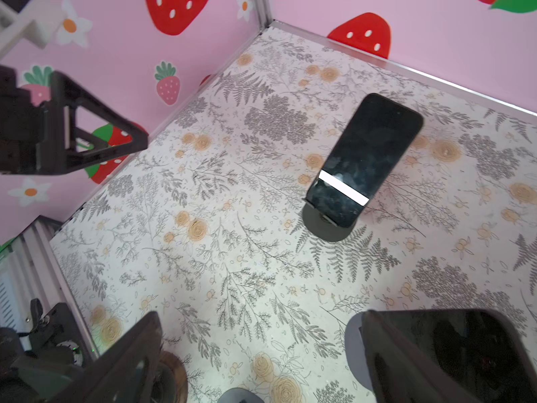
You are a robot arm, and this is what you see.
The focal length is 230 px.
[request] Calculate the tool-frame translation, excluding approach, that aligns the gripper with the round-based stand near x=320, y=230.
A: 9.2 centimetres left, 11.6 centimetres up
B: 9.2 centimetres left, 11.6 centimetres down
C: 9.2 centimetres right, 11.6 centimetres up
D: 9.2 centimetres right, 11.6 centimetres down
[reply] D
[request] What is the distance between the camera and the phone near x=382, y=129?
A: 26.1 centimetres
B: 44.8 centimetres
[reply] A
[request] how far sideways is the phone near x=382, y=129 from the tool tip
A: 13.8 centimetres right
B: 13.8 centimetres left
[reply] A
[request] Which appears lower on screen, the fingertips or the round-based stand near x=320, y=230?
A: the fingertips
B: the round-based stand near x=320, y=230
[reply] A
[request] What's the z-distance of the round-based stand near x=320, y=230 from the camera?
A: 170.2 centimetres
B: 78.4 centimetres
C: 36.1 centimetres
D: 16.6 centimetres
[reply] C
